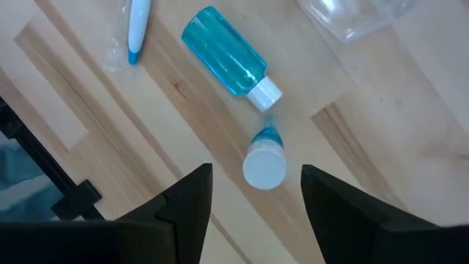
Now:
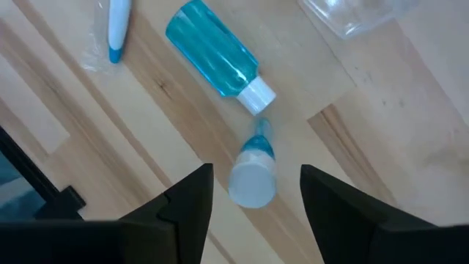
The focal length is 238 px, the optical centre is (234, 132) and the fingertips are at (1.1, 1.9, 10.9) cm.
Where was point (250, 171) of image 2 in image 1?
[263, 157]
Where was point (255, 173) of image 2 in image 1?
[268, 158]
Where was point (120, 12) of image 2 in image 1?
[139, 17]
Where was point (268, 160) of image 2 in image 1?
[278, 148]
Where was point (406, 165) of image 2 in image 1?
[403, 159]
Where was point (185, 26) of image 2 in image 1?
[200, 31]
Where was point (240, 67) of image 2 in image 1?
[250, 68]
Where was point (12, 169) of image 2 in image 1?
[33, 165]
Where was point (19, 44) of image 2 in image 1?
[44, 47]
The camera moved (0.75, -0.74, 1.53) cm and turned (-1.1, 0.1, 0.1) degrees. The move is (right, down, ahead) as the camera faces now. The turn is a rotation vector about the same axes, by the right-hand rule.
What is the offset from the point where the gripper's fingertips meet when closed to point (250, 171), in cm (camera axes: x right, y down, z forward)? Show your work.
Same point in image 1: (263, 157)
Lens distortion: small
Corrected for the turn = (263, 157) rotated by (1.1, -0.1, -0.1) degrees = (263, 152)
Shift in y = 152 − 171 = -19 px
Pixels from centre = 152 − 132 = 20 px
Depth = (focal length × move down − pixels from centre × move ahead) ÷ shift = (238 × (-0.74) − 20 × 1.53) ÷ (-19) = (-176.12 − 30.6) ÷ (-19) = -206.72 ÷ (-19) = 10.9 cm
Right of the camera = (x − centre x) × depth ÷ focal length = (250 − 234) × 10.9 ÷ 238 = 0.7 cm
Down from the camera = (y − centre y) × depth ÷ focal length = (171 − 132) × 10.9 ÷ 238 = 1.8 cm
From the fingertips = (right, down, depth) − fingertips = (0.7, 1.8, 10.9) − (1.1, 1.9, 10.9) = (-0.4, -0.1, 0.0) cm
Is that point where the fingertips would close? yes
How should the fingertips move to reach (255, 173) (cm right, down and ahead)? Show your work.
Same point in image 1: (268, 158)
Lens distortion: small
Corrected for the turn = (268, 158) rotated by (1.1, -0.1, -0.1) degrees = (268, 153)
Shift in y = 153 − 173 = -20 px
Pixels from centre = 153 − 132 = 21 px
Depth = (focal length × move down − pixels from centre × move ahead) ÷ shift = (238 × (-0.74) − 21 × 1.53) ÷ (-20) = (-176.12 − 32.13) ÷ (-20) = -208.25 ÷ (-20) = 10.4 cm
Right of the camera = (x − centre x) × depth ÷ focal length = (255 − 234) × 10.4 ÷ 238 = 0.9 cm
Down from the camera = (y − centre y) × depth ÷ focal length = (173 − 132) × 10.4 ÷ 238 = 1.8 cm
From the fingertips = (right, down, depth) − fingertips = (0.9, 1.8, 10.4) − (1.1, 1.9, 10.9) = (-0.2, -0.1, -0.5) cm
Is that point where the fingertips would close? yes
